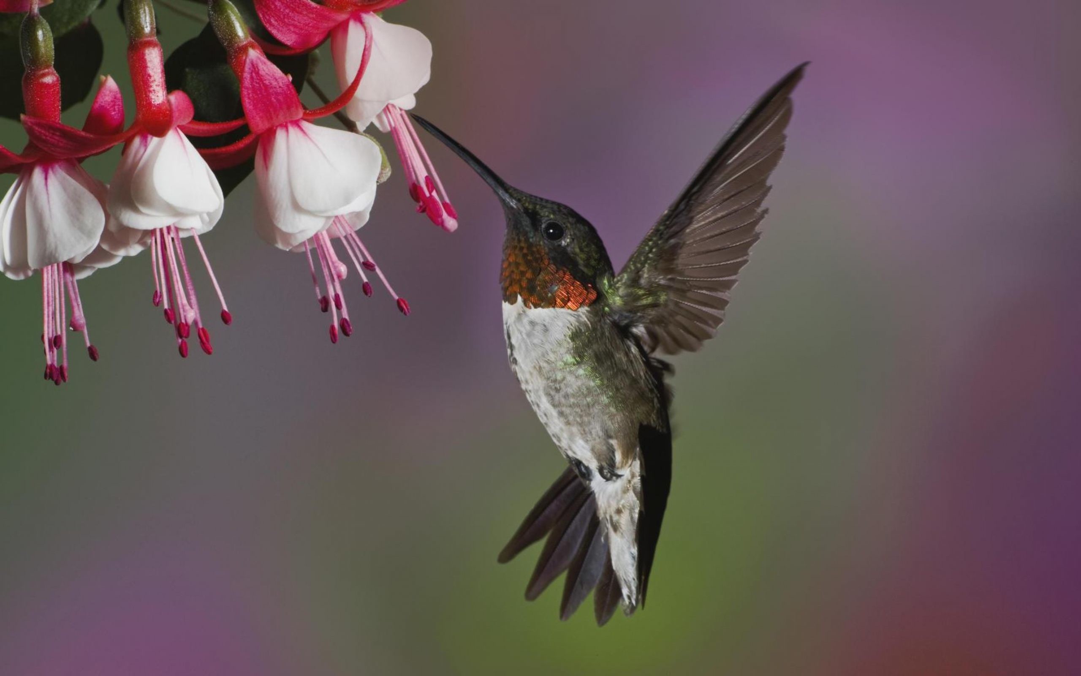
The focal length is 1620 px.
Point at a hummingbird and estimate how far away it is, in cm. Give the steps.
Pixel: (620, 348)
Endpoints: (560, 617), (798, 67)
Span in pixels = √((798 - 560)² + (617 - 67)²) = 599 px
Actual span ≈ 8.5 cm
Distance = focal length · actual span / span in pixels = 1620 · 8.5 / 599 = 23.0 cm
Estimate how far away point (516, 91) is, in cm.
33.5
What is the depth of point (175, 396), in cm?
33.2
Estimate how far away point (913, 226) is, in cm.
34.6
